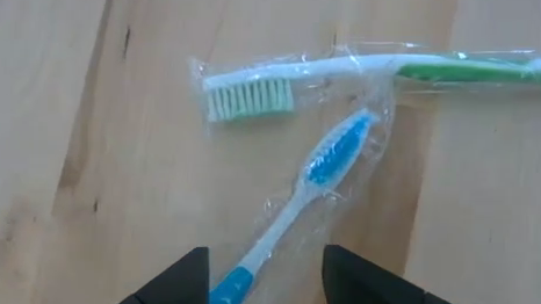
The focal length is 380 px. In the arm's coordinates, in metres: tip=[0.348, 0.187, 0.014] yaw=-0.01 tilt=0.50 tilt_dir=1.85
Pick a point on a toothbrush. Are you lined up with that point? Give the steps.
Toothbrush: pixel (332, 158)
Where the gripper would land: (274, 257)
Error right in the picture ≈ 0.021 m
Error up in the picture ≈ 0.034 m
Picture right, in the arm's axes = (cos(yaw), sin(yaw)) = (cos(-0.01), sin(-0.01)) = (1.000, -0.010)
Picture up, in the arm's axes = (-sin(yaw), cos(yaw)) = (0.010, 1.000)
Move = error right * picture right + error up * picture up = 0.021 * (1.000, -0.010) + 0.034 * (0.010, 1.000) = (0.021, 0.034) m
New position = tip + move = (0.348, 0.187) + (0.021, 0.034) = (0.369, 0.221) m
Length of the move = sqrt(0.021^2 + 0.034^2) = 0.040 m
Lined up (within 0.02 m)? 0.040 >= 0.02, so no
